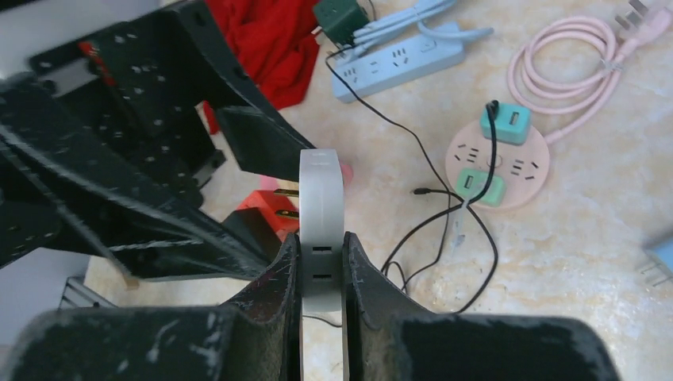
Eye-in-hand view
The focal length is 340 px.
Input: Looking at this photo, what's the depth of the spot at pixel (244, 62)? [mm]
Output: 535mm
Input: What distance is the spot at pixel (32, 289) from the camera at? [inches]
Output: 28.2in
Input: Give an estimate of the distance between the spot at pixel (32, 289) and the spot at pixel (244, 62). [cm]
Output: 66.9cm
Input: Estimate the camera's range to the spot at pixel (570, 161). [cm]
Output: 35.1cm
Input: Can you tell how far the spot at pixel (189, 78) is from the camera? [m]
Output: 0.188m
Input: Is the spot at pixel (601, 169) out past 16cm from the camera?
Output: yes
